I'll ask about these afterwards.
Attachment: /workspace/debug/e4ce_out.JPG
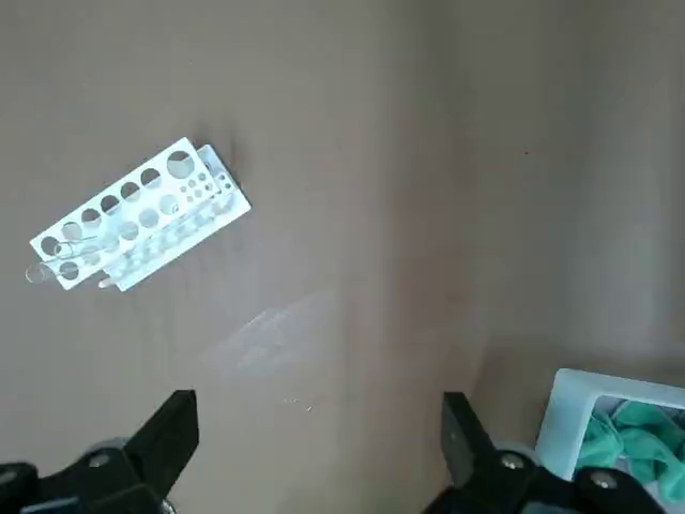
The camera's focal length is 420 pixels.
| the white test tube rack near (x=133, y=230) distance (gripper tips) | 15.7 inches |
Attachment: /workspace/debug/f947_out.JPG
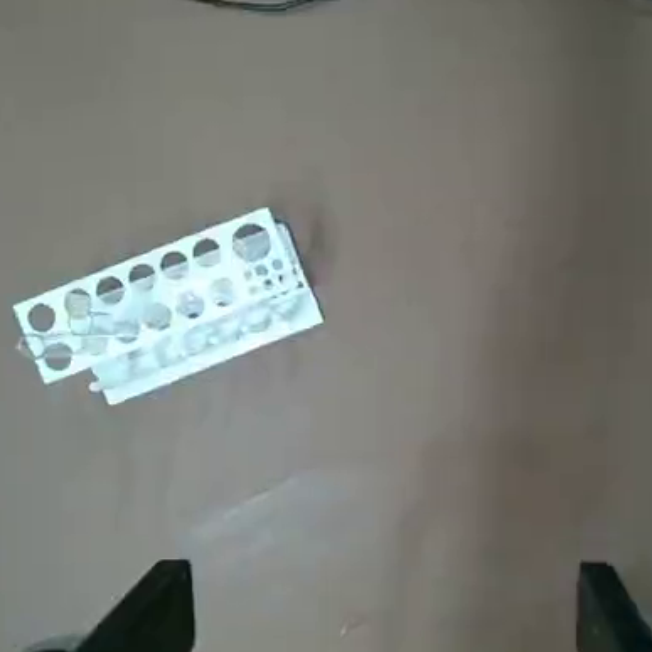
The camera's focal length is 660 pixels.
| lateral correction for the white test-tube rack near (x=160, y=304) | left |
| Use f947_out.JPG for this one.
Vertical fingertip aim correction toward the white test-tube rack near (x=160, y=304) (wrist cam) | up |
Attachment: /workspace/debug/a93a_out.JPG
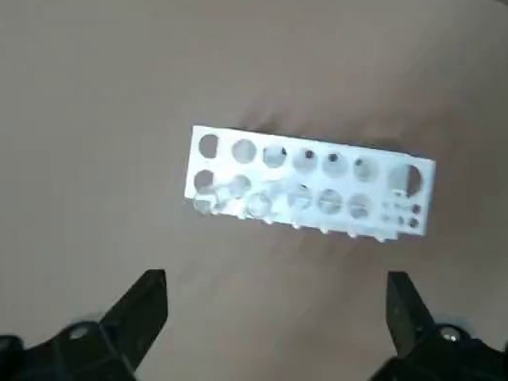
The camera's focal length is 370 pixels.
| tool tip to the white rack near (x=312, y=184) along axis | 7.4 inches |
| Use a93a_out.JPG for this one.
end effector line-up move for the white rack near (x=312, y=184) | 0.7 inches to the right, then 0.0 inches up |
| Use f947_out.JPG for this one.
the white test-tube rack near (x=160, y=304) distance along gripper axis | 14.7 inches |
